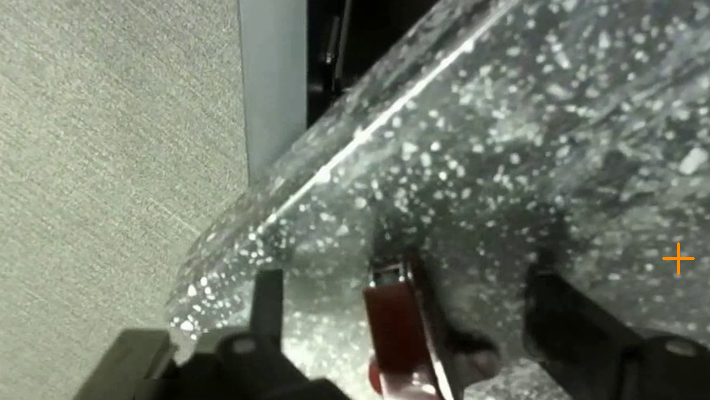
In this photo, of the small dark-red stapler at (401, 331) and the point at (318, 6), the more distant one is the point at (318, 6).
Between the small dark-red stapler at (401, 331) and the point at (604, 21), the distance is 0.078 m.
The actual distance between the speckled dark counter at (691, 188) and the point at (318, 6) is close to 0.105 m.
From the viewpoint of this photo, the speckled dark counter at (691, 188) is 0.150 m away.
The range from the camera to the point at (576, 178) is 0.150 m.
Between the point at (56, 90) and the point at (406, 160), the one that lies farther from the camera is the point at (56, 90).
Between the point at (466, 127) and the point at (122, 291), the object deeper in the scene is the point at (122, 291).
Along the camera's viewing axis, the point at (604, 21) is 0.131 m out.
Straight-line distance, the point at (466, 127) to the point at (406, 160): 0.015 m.
